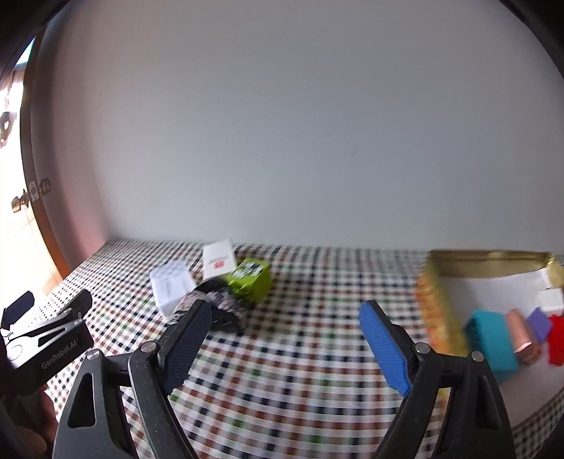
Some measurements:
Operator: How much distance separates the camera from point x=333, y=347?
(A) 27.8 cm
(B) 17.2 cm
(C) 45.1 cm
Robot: B
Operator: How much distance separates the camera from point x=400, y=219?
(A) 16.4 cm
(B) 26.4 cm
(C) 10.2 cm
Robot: B
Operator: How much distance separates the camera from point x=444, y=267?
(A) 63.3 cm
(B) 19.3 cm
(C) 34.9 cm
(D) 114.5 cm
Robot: B
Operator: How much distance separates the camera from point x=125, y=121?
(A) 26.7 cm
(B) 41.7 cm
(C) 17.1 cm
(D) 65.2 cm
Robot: A
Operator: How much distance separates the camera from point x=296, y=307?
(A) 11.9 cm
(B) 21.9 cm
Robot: B
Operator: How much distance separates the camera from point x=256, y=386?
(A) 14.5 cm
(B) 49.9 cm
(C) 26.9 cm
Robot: A
